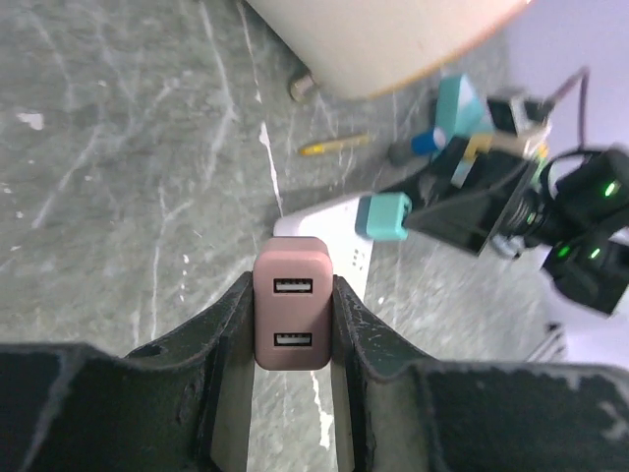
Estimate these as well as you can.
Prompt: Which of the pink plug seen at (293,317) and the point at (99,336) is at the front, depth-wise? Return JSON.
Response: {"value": "pink plug seen at (293,317)"}

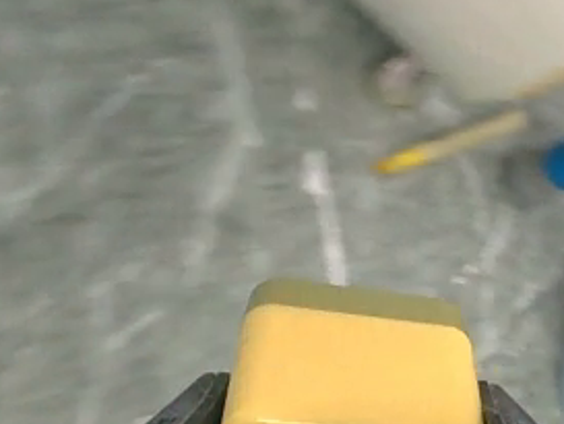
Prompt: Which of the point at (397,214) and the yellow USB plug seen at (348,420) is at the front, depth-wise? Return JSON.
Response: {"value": "yellow USB plug seen at (348,420)"}

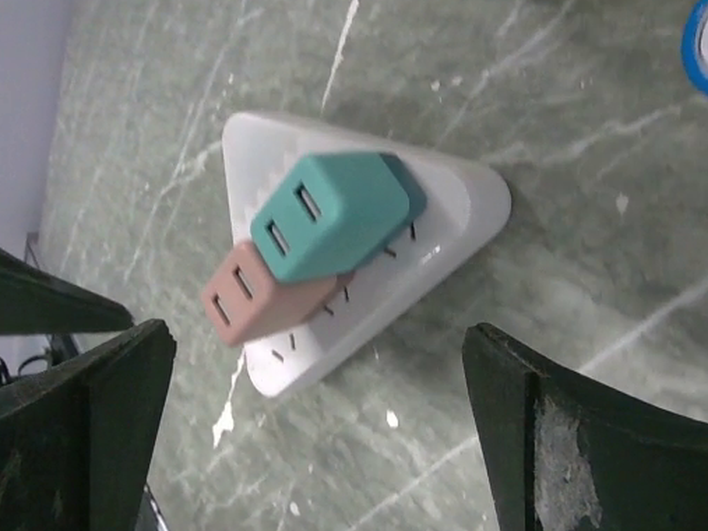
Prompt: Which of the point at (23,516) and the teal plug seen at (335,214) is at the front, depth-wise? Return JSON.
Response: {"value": "point at (23,516)"}

